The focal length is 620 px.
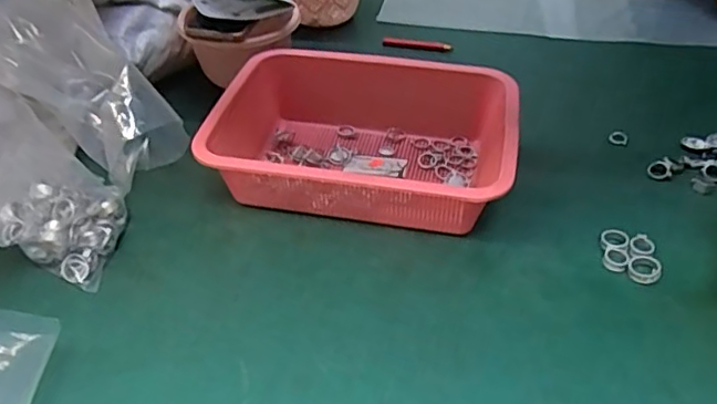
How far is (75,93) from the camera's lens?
582 mm

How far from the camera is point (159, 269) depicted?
22.68 inches

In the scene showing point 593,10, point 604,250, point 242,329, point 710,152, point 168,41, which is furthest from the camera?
point 593,10

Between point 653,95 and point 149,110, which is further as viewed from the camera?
point 653,95

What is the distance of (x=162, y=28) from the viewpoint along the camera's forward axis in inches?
30.98

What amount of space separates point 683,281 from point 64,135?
639mm

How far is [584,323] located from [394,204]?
204 millimetres

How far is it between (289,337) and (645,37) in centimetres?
72.4

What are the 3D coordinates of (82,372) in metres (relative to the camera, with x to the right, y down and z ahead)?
(-0.217, 0.134, 0.491)

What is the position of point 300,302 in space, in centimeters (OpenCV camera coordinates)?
(-5.1, 8.8, 54.6)

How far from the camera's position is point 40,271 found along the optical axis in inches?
22.84

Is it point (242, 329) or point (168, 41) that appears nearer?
point (242, 329)

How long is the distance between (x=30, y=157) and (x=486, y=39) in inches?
24.40

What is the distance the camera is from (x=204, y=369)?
0.498m

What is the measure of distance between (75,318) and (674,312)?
51.5 cm

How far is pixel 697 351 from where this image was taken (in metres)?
0.510

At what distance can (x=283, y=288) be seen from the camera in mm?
557

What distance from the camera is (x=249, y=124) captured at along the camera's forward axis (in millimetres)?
683

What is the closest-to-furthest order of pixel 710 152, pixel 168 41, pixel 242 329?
pixel 242 329, pixel 710 152, pixel 168 41

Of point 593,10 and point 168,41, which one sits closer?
point 168,41

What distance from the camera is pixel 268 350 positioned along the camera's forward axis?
511mm

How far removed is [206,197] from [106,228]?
0.340 feet

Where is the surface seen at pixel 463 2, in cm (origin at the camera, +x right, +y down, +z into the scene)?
(16.8, -32.0, 100.3)
